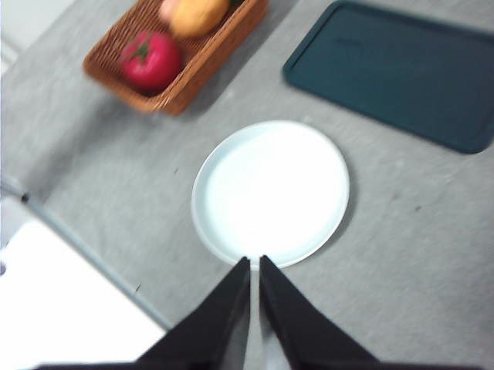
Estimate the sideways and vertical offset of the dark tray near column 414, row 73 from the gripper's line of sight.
Approximately 194 millimeters right and 44 millimeters up.
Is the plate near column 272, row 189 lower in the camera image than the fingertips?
No.
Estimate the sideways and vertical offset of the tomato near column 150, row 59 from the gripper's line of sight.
Approximately 143 millimeters left and 58 millimeters up.
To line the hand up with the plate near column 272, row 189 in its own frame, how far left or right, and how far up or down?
The gripper should go 22 millimeters right and 84 millimeters down.
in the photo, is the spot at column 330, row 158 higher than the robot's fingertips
Yes.
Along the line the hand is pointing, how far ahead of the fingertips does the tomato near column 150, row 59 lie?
Around 411 millimeters to go.
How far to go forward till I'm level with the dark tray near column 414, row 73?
It's 338 millimeters.
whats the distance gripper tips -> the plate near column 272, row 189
roughly 294 millimeters
